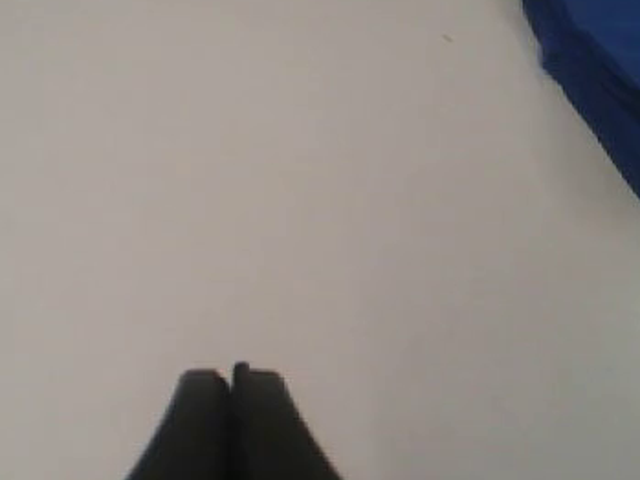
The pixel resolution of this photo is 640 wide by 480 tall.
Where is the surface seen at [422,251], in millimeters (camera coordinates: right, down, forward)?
(35, 4, 314)

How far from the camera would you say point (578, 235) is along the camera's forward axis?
32.4 cm

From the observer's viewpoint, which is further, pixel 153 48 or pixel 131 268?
pixel 153 48

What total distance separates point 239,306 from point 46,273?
0.07 metres

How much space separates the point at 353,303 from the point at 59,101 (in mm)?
159

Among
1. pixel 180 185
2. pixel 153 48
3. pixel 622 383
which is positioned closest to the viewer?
pixel 622 383

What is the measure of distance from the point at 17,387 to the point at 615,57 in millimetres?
261

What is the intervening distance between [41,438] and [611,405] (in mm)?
163

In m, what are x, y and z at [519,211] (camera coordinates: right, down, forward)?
(0.070, -0.010, 0.331)

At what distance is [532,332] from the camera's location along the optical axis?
0.956 ft

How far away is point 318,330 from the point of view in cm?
28.7

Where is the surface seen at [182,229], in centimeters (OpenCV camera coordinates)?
(-4.8, -0.3, 31.5)

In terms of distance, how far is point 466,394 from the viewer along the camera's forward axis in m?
0.27

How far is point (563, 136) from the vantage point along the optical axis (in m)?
0.36

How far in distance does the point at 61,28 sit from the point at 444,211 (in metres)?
0.20

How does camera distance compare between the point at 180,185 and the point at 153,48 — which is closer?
the point at 180,185

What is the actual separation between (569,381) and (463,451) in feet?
0.14

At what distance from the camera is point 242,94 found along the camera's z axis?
1.231ft

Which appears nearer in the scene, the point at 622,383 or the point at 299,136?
the point at 622,383

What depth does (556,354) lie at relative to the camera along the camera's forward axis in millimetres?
286

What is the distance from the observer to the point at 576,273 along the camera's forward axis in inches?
12.23

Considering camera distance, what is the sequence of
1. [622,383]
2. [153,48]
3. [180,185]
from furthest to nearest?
[153,48]
[180,185]
[622,383]

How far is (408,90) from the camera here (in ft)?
1.25
